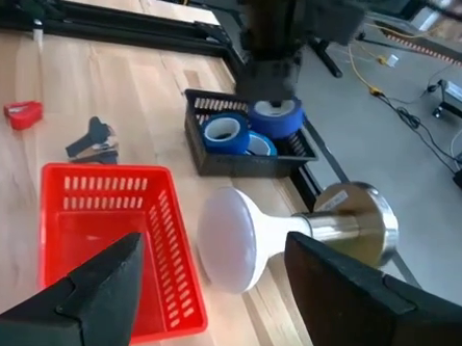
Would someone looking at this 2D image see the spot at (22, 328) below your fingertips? Yes
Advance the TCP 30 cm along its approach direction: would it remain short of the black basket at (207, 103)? Yes
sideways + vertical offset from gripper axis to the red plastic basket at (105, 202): Left: 9.1 cm; down: 7.3 cm
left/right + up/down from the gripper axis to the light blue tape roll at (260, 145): Right: 8.3 cm; down: 4.8 cm
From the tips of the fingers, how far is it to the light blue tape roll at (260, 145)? 34.7 cm
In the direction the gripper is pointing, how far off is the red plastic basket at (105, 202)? 20.6 cm
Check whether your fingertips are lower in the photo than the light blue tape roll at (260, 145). Yes
